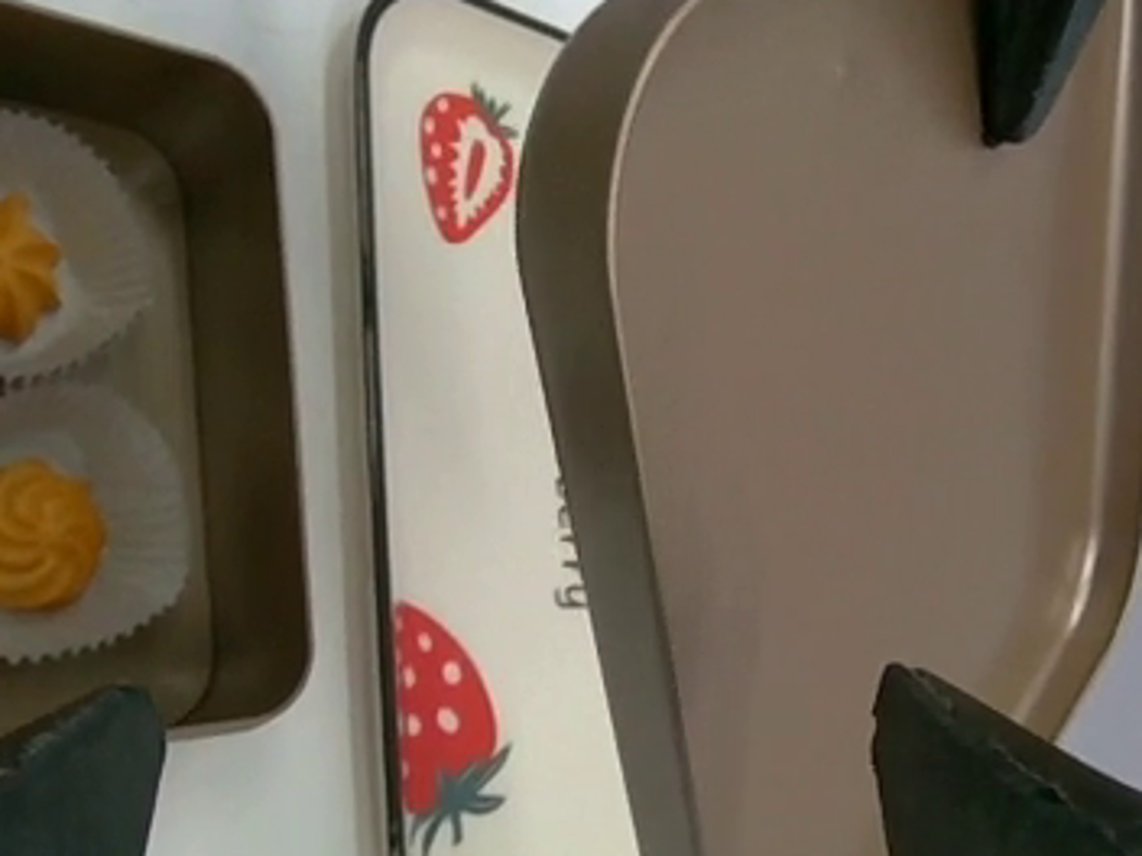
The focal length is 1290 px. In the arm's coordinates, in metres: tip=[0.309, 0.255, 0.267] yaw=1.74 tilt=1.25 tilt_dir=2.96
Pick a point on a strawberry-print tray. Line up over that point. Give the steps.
Strawberry-print tray: pixel (510, 851)
Going straight down, the gripper lands at: (512, 702)
Gap right in the picture ≈ 0.222 m
Gap up in the picture ≈ -0.022 m
Picture right, in the arm's axes = (cos(yaw), sin(yaw)) = (cos(1.74), sin(1.74)) = (-0.168, 0.986)
Picture up, in the arm's axes = (-sin(yaw), cos(yaw)) = (-0.986, -0.168)
Move = gap right * picture right + gap up * picture up = 0.222 * (-0.168, 0.986) + (-0.022) * (-0.986, -0.168) = (-0.016, 0.223) m
New position = tip + move = (0.309, 0.255) + (-0.016, 0.223) = (0.293, 0.478) m
Length of the move = sqrt((-0.016)^2 + 0.223^2) = 0.224 m
Already lined up (within 0.02 m)? 0.224 >= 0.02, so no
